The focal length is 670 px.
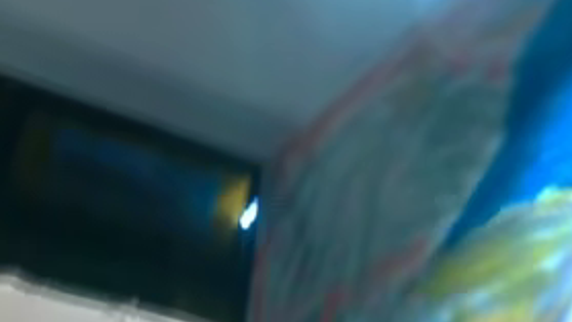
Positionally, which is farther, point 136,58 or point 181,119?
point 181,119

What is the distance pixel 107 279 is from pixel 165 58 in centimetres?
90.1

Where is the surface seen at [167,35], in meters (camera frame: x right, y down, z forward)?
(-0.441, -0.462, 2.457)

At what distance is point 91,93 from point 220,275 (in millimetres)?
948

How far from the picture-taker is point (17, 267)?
7.901 ft

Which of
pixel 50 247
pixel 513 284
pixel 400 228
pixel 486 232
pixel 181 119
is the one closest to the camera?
pixel 513 284

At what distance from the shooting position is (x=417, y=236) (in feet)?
6.378

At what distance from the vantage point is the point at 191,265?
2776 millimetres

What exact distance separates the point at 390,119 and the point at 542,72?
2.022 ft

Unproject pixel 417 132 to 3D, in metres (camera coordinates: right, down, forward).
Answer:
(0.379, -0.082, 2.134)

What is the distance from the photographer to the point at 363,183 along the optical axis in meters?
2.312

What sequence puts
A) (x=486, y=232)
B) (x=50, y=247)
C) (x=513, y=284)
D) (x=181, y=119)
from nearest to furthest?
(x=513, y=284), (x=486, y=232), (x=50, y=247), (x=181, y=119)

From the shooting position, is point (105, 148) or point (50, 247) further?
point (105, 148)

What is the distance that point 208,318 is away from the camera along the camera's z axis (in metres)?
2.706

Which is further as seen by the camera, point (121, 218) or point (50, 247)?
point (121, 218)

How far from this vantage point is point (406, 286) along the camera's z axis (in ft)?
6.226

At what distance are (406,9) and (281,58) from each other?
46.6 centimetres

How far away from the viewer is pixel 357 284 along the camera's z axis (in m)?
2.122

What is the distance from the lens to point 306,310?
235.1 cm

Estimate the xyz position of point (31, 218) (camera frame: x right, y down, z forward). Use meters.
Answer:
(-1.008, 0.226, 2.520)

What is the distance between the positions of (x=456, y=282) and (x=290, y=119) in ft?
4.138

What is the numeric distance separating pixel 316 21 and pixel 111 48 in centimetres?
77.3

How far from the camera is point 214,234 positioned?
9.491ft
